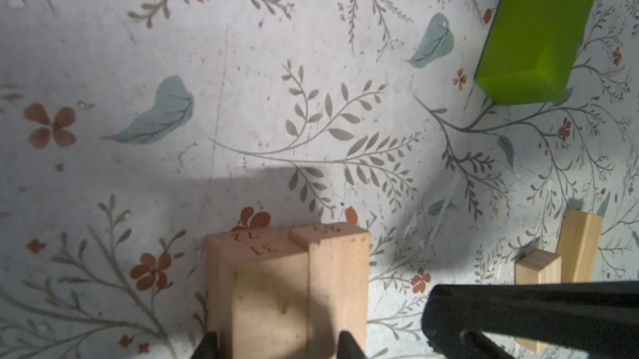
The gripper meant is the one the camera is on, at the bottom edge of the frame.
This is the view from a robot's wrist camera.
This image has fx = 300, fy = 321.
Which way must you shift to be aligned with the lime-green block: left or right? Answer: Right.
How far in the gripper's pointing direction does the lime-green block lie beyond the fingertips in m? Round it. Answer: Approximately 0.10 m.
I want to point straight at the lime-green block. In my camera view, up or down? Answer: Up.
